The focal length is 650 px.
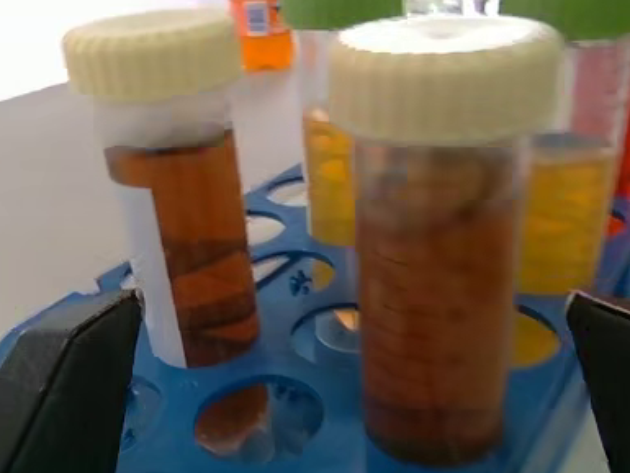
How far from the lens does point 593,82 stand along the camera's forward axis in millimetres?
154

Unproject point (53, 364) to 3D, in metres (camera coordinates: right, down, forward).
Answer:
(-0.029, 0.014, 0.070)

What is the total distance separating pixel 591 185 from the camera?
0.165 metres

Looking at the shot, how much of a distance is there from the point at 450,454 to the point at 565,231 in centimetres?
7.5

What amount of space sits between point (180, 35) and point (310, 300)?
82mm

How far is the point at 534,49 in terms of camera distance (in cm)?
9.3

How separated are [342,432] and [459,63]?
7.8 centimetres

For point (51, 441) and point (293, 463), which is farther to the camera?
point (293, 463)

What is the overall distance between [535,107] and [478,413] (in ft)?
0.184

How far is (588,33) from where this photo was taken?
0.482 feet

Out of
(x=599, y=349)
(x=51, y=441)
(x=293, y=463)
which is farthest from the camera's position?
(x=293, y=463)

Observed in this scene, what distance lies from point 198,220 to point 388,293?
0.175 ft

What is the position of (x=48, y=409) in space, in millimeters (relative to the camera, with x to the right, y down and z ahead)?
(-28, 18, 65)

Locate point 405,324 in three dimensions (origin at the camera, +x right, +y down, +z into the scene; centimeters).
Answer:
(1.5, 1.5, 11.1)

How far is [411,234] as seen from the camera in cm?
10.4

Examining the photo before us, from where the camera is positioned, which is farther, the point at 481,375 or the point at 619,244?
the point at 619,244

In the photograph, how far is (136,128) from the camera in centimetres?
13.2

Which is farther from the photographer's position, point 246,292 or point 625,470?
point 246,292

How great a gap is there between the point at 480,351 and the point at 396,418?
0.83 inches

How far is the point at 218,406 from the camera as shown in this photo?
0.498ft

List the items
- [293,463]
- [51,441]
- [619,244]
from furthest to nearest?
[619,244]
[293,463]
[51,441]

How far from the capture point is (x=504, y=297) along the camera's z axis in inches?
4.42

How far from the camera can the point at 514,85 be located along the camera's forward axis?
0.092 m
